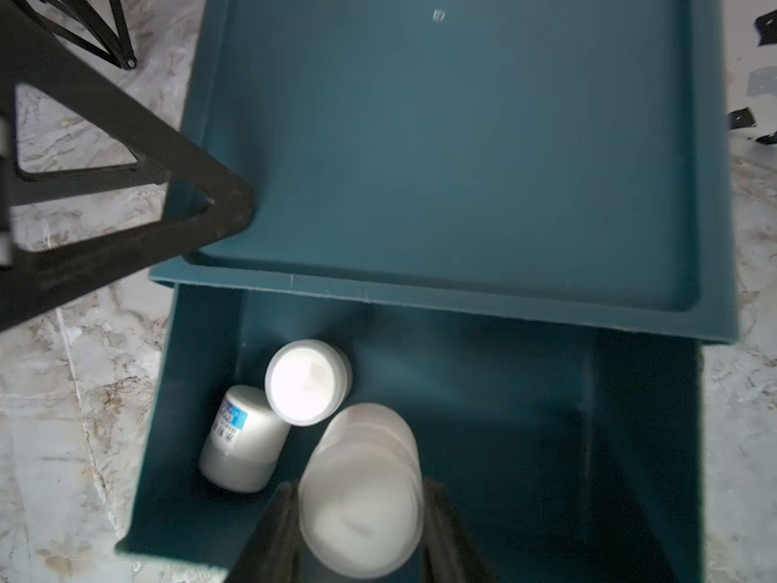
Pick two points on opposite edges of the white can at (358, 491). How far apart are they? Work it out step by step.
True span ≈ 3.1 cm
Edge pixels: (298, 494), (422, 488)
Apparent span = sqrt((422 - 298)^2 + (494 - 488)^2) = 124 px
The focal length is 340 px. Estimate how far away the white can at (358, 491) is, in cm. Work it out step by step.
Distance from the camera = focal length * true span / apparent span = 340 * 3.1 / 124 = 8.5 cm
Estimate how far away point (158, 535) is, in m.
0.119
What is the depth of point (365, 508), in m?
0.085
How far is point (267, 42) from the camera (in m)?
0.131
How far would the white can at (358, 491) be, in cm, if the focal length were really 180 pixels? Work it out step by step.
Distance from the camera = focal length * true span / apparent span = 180 * 3.1 / 124 = 4.5 cm
